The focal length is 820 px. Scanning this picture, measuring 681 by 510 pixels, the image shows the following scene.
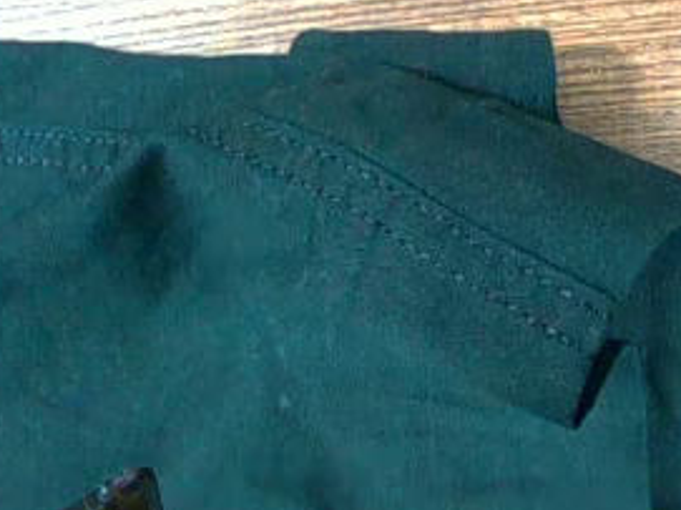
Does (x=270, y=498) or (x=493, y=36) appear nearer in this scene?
(x=493, y=36)

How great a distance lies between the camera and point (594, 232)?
4.74 inches

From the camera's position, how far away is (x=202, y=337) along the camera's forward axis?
19.5cm

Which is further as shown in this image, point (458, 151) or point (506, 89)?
point (506, 89)

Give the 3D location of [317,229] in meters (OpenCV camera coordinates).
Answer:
(-0.003, -0.004, 0.145)

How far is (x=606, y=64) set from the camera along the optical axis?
17.7 centimetres

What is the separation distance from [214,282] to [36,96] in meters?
0.061

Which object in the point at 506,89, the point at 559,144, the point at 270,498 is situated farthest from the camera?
the point at 270,498

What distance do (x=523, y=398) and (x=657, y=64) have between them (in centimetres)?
9.1

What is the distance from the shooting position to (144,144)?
16.9cm

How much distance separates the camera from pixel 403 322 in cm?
13.7

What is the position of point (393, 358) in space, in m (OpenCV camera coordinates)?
(0.012, 0.022, 0.180)

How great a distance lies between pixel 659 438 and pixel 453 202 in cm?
7.4

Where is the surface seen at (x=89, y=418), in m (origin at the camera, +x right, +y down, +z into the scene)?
(-0.056, 0.037, 0.200)

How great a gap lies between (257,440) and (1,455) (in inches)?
2.36

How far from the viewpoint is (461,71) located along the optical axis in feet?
0.540

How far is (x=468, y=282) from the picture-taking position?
0.418 feet

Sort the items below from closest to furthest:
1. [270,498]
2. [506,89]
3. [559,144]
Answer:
[559,144] → [506,89] → [270,498]

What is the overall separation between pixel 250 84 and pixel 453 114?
0.059 meters

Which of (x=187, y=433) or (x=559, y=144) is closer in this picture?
(x=559, y=144)

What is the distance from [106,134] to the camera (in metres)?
0.191

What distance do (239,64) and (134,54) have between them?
0.026 metres

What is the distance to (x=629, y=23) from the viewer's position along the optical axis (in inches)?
6.91
